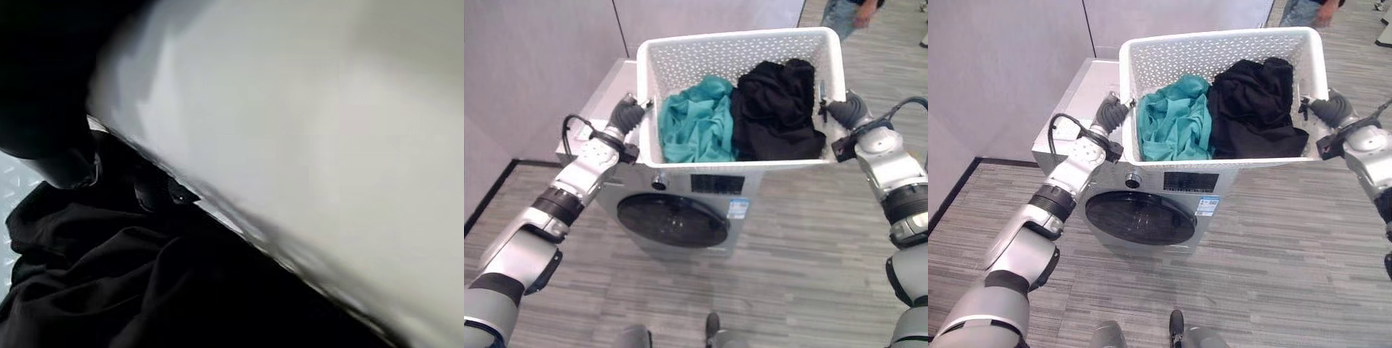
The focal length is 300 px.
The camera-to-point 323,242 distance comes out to 52 millimetres.
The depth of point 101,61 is 69 millimetres.
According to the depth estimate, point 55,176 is 93 millimetres from the camera.
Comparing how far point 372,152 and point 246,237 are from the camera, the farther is point 246,237.
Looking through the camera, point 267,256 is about 102 millimetres away.
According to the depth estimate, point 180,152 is 60 millimetres from the camera.
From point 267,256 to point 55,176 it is 75 millimetres.
